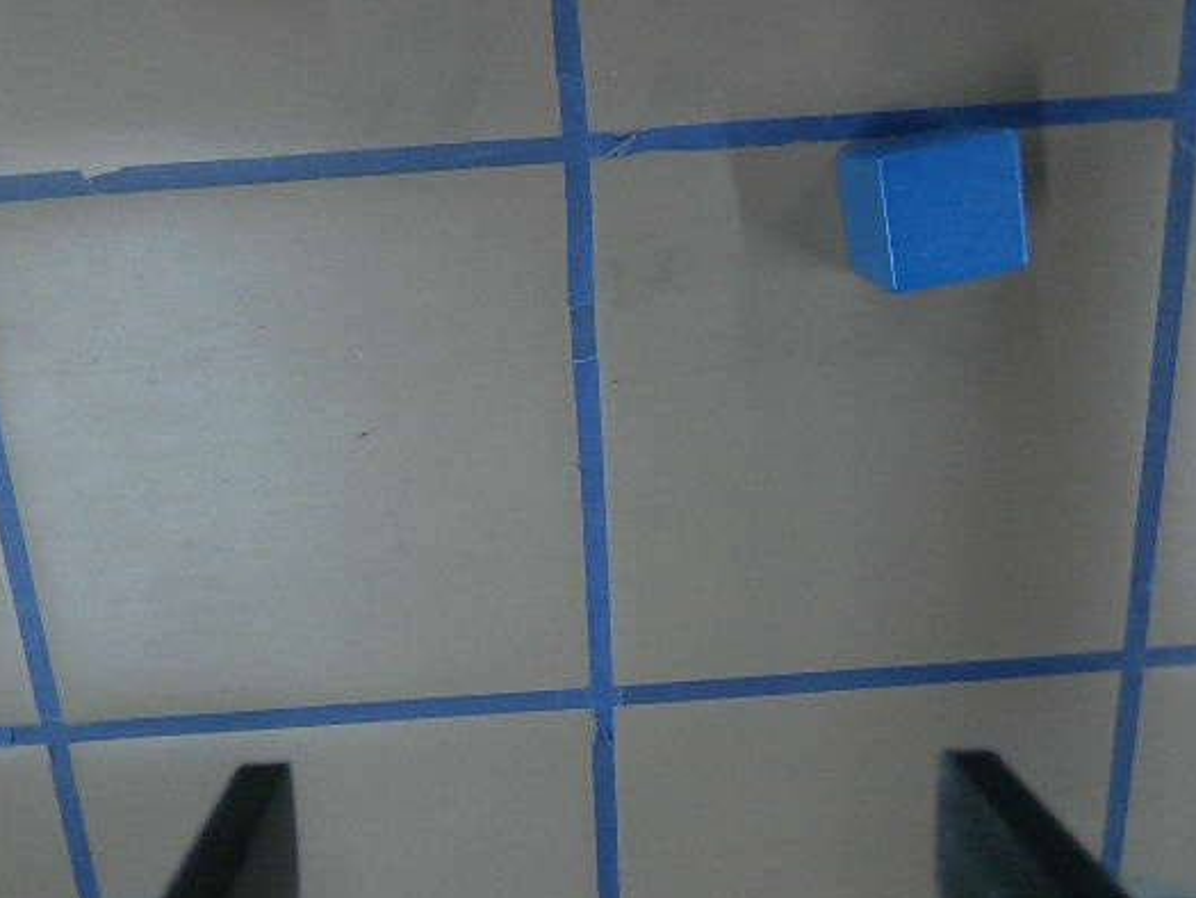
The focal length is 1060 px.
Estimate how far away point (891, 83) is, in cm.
40.2
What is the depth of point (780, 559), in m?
0.455
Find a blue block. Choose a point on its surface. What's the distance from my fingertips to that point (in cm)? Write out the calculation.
Where the fingertips would meet: pixel (608, 780), depth ≈ 16.0 cm
Blue block: pixel (932, 210), depth ≈ 36.6 cm
Ahead = object depth - fingertip depth = 36.6 - 16.0 = 20.6 cm
Right of the fingertips ≈ 12.7 cm
Down from the fingertips ≈ -12.3 cm
Distance = √(ahead² + right² + down²) = √(20.6² + 12.7² + (-12.3)²) = 27.1 cm
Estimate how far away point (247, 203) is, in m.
0.411
